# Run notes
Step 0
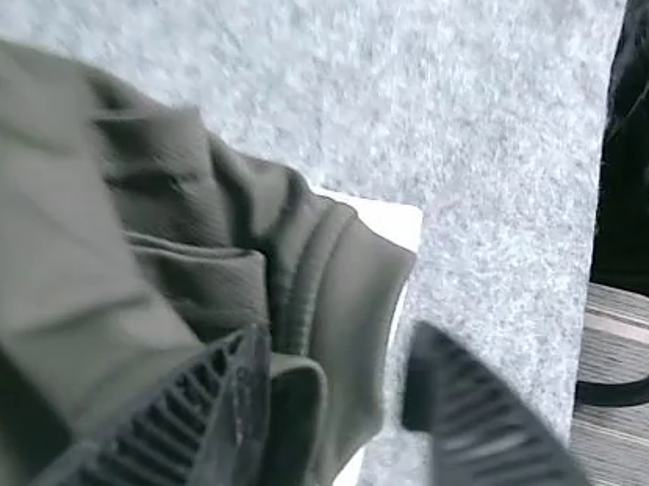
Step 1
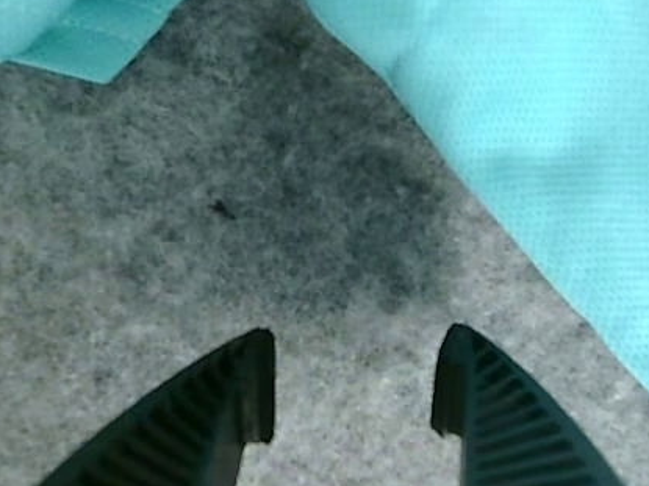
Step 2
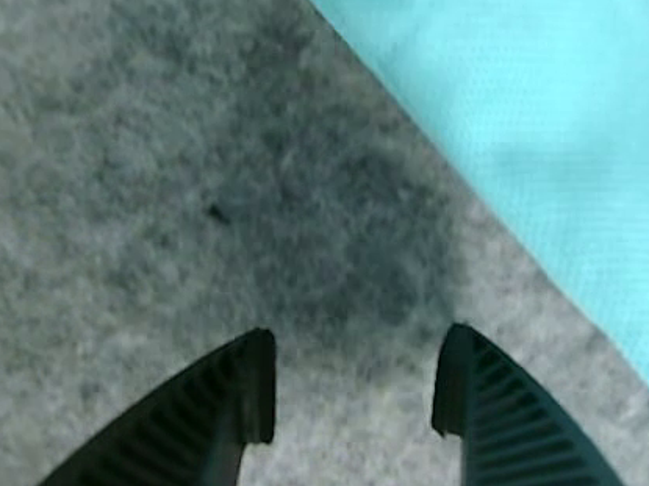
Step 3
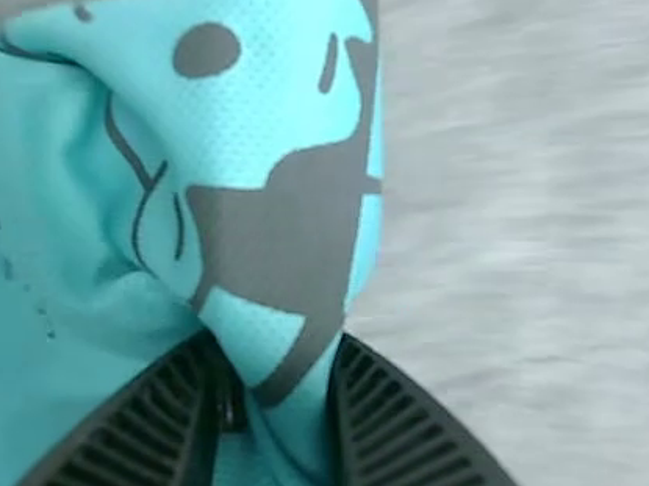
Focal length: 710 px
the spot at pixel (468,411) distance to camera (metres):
0.204
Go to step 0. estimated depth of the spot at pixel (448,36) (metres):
0.256
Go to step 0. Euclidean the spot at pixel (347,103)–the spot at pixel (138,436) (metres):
0.166
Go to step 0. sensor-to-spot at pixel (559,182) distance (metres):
0.242
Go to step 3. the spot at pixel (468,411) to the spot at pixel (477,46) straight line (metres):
0.107
